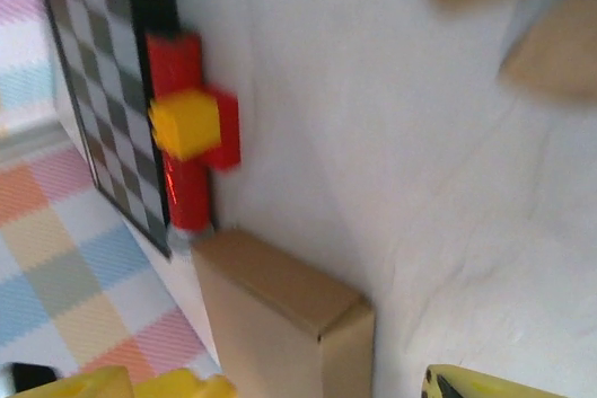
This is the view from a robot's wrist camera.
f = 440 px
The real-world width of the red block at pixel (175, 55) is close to 3.9 cm.
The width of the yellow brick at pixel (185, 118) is 4.8 cm.
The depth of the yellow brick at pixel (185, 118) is 32.1 cm.
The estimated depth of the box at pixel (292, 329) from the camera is 32.6 cm.
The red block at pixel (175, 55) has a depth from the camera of 32.8 cm.
